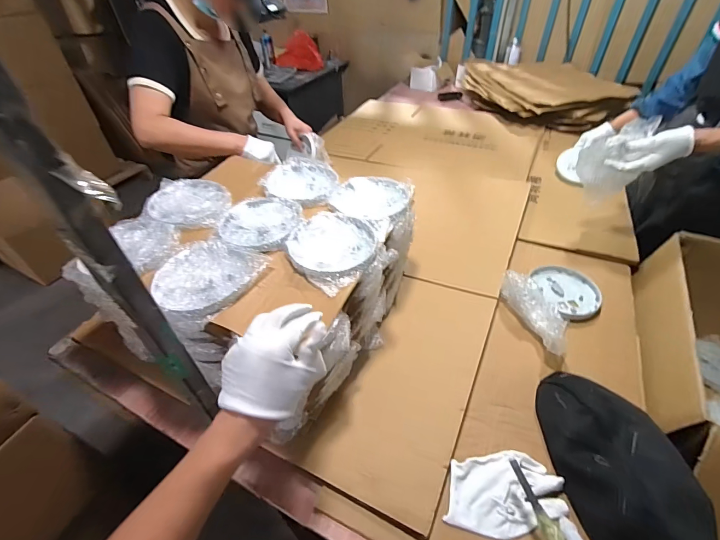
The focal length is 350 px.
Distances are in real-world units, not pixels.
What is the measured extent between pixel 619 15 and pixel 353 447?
1858mm

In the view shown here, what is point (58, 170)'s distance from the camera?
0.694 ft

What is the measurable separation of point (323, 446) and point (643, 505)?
1.291 ft

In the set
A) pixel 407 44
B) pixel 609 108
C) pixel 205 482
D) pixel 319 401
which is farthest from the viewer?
pixel 407 44

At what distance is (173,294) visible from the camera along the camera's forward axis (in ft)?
1.634

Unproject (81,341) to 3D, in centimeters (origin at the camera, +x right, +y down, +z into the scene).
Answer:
(-51.6, 13.3, 65.8)

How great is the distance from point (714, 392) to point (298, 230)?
92.5 cm

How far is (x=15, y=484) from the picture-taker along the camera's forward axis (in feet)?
2.259

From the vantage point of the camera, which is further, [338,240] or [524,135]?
[524,135]

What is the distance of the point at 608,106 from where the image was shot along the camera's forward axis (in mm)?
1204

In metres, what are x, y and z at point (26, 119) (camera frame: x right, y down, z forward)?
(-0.183, -0.083, 0.195)

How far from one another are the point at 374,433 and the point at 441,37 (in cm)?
183.7

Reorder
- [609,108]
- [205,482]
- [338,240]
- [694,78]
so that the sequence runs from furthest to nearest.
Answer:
[609,108]
[694,78]
[338,240]
[205,482]

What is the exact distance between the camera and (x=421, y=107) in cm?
142.9

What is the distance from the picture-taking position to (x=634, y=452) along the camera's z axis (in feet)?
1.483

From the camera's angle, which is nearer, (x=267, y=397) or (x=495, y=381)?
(x=267, y=397)

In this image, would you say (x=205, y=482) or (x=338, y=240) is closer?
(x=205, y=482)

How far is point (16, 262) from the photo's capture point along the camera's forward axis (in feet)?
5.655

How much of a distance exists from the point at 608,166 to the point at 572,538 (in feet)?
2.187

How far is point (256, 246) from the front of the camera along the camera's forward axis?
552 mm

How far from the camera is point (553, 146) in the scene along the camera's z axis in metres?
1.197

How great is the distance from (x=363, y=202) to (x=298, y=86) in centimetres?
128.3

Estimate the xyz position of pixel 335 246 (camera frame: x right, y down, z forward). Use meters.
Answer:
(-0.040, -0.037, 0.564)
